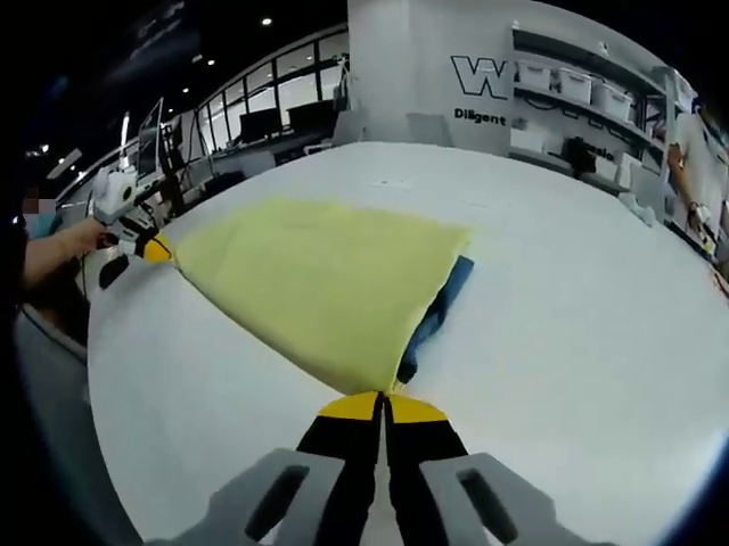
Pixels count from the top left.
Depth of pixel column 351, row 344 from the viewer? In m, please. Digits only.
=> 0.151
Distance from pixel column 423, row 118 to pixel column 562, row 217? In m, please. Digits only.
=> 1.743
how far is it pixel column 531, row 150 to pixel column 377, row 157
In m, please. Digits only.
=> 1.492
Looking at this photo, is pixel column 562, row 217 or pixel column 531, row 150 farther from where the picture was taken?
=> pixel column 531, row 150
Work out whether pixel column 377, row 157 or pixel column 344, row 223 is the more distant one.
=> pixel column 377, row 157
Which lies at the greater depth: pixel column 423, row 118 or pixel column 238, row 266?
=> pixel column 423, row 118
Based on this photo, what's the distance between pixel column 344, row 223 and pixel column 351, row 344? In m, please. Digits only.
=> 0.179
